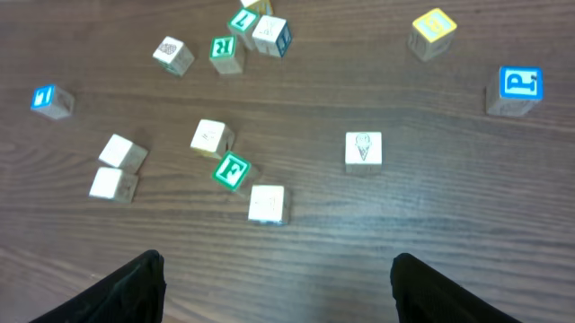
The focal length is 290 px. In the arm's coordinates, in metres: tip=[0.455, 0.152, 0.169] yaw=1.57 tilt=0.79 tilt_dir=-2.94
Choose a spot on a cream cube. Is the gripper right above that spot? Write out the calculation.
Cream cube: at (122, 155)
Where the gripper would land: (326, 265)
Gap right in the picture ~ -0.208 m
Gap up in the picture ~ 0.108 m
Picture right, in the arm's axes = (cos(yaw), sin(yaw)) = (cos(1.57), sin(1.57)) = (0.001, 1.000)
Picture up, in the arm's axes = (-sin(yaw), cos(yaw)) = (-1.000, 0.001)
Move = gap right * picture right + gap up * picture up = -0.208 * (0.001, 1.000) + 0.108 * (-1.000, 0.001) = (-0.108, -0.208) m
Target = tip + move = (0.455, 0.152) + (-0.108, -0.208) = (0.347, -0.056) m
Length of the move = sqrt((-0.108)**2 + (-0.208)**2) = 0.234 m
Lined up (within 0.02 m)? 0.234 >= 0.02, so no
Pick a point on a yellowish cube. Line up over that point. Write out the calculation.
Yellowish cube: at (432, 35)
Where the gripper would land: (326, 265)
Gap right in the picture ~ 0.111 m
Gap up in the picture ~ 0.202 m
Picture right, in the arm's axes = (cos(yaw), sin(yaw)) = (cos(1.57), sin(1.57)) = (0.001, 1.000)
Picture up, in the arm's axes = (-sin(yaw), cos(yaw)) = (-1.000, 0.001)
Move = gap right * picture right + gap up * picture up = 0.111 * (0.001, 1.000) + 0.202 * (-1.000, 0.001) = (-0.202, 0.111) m
Target = tip + move = (0.455, 0.152) + (-0.202, 0.111) = (0.253, 0.263) m
Length of the move = sqrt((-0.202)**2 + 0.111**2) = 0.230 m
Lined up before moving (within 0.02 m)? 0.230 >= 0.02, so no
